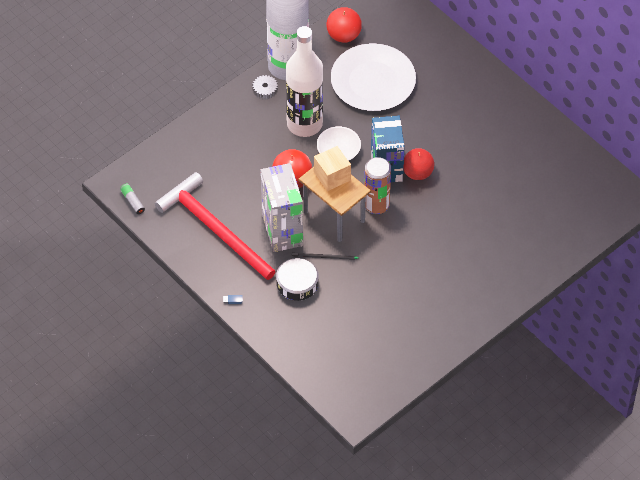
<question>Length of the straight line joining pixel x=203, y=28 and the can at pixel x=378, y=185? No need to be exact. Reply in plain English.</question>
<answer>Going straight from pixel x=203, y=28 to the can at pixel x=378, y=185 covers 5 ft.</answer>
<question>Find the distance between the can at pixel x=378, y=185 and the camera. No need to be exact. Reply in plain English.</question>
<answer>The estimated depth of the can at pixel x=378, y=185 from the camera is 16 ft.</answer>
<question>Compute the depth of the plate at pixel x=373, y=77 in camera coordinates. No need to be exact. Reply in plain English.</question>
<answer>The z-distance from the camera to the plate at pixel x=373, y=77 is 17 ft.</answer>
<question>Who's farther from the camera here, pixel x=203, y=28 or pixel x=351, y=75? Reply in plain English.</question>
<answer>Depth comparison of pixel x=203, y=28 and pixel x=351, y=75: the farther is pixel x=203, y=28.</answer>
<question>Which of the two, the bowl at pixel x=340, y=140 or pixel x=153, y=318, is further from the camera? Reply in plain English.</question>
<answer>Of the bowl at pixel x=340, y=140 and pixel x=153, y=318, the one with the larger depth is pixel x=153, y=318.</answer>
